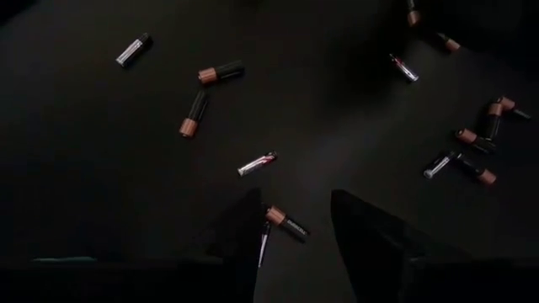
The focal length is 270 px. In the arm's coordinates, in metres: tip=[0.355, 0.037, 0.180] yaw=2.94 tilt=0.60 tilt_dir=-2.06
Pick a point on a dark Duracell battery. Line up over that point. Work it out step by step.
Dark Duracell battery: at (275, 215)
Where the gripper would land: (249, 209)
Error right in the image ≈ 0.025 m
Error up in the image ≈ -0.006 m
Image right, in the arm's axes = (cos(yaw), sin(yaw)) = (cos(2.94), sin(2.94)) = (-0.980, 0.200)
Image up, in the arm's axes = (-sin(yaw), cos(yaw)) = (-0.200, -0.980)
Move = error right × image right + error up × image up = 0.025 × (-0.980, 0.200) + (-0.006) × (-0.200, -0.980) = (-0.023, 0.011) m
Target = tip + move = (0.355, 0.037) + (-0.023, 0.011) = (0.332, 0.048) m
Distance to move = √((-0.023)² + 0.011²) = 0.025 m
Lined up already (within 0.02 m)? 0.025 ≥ 0.02, so no
